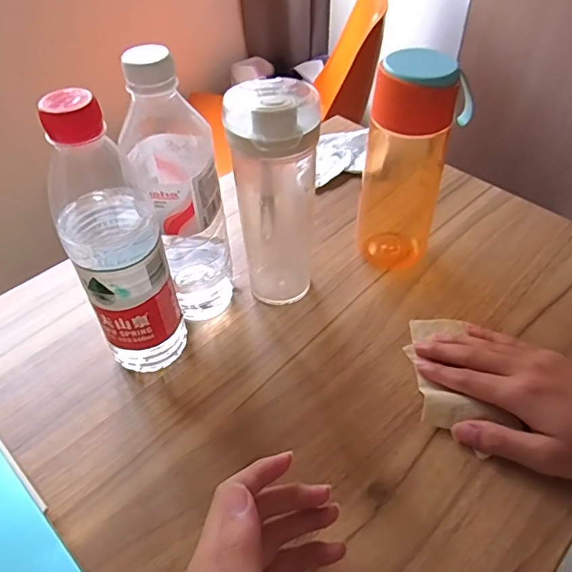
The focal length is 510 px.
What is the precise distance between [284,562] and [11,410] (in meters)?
0.25

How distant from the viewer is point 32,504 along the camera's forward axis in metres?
0.33

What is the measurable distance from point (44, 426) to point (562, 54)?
4.079 ft

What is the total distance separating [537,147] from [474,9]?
0.37 meters

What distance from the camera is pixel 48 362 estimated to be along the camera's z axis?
43.5 centimetres

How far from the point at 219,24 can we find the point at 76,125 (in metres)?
1.43

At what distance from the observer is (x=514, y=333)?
17.66 inches

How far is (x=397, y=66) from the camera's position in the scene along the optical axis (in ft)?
1.24

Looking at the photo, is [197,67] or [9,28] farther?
[197,67]

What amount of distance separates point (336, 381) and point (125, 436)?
0.17 m

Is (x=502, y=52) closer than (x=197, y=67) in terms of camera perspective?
Yes

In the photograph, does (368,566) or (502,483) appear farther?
(502,483)

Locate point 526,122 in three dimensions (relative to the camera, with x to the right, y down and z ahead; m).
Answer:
(0.597, -0.406, 1.258)

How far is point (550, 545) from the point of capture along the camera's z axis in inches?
12.87

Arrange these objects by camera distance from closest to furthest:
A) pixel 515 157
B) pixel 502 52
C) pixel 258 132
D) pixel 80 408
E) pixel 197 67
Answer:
pixel 258 132, pixel 80 408, pixel 502 52, pixel 515 157, pixel 197 67

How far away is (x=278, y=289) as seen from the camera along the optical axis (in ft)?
1.57

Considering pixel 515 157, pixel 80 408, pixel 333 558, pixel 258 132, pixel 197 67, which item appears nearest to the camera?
pixel 333 558

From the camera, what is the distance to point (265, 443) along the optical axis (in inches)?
14.88

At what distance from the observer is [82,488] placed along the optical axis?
358 mm

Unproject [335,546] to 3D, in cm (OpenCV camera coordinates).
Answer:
(3.0, 15.6, 30.4)

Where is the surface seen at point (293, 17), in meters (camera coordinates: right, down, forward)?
(0.021, -0.797, 1.502)

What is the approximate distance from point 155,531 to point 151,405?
3.77 inches

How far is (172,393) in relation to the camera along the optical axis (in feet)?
1.34
